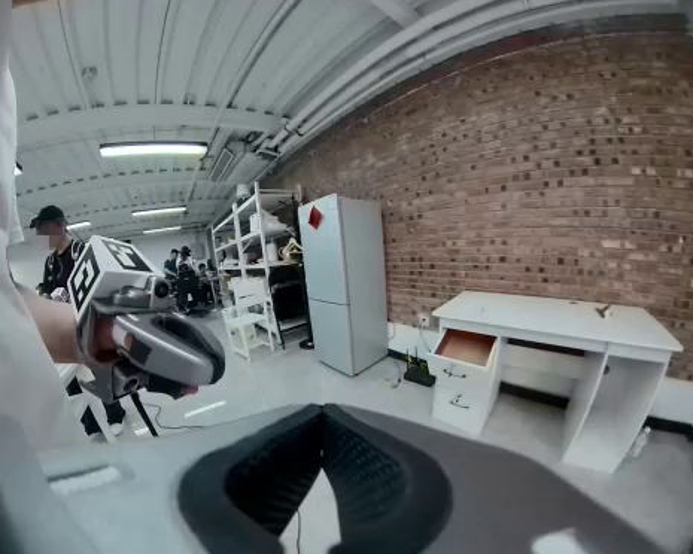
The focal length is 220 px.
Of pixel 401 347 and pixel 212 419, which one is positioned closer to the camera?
pixel 212 419

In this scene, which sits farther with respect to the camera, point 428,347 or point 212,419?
point 428,347

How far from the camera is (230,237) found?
390.0 centimetres

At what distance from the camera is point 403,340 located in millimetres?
2119

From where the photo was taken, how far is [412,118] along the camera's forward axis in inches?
66.30

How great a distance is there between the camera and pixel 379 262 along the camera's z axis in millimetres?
2029

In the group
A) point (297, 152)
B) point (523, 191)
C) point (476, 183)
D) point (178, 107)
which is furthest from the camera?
point (297, 152)

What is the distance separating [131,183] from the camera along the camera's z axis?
2894 mm

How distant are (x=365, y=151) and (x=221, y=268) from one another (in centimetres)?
348.8

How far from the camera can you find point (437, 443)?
0.222ft

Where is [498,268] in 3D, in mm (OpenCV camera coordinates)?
(1060, -69, 1440)

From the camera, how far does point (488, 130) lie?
51.41 inches

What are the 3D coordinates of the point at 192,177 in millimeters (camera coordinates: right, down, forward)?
(-2883, -1963, 3588)

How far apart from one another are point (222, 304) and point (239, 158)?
3.032m

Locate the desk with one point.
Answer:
(561,316)

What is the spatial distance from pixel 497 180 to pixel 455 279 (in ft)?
2.520

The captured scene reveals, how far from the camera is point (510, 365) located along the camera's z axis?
1.301 m

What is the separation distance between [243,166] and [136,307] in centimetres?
367.4
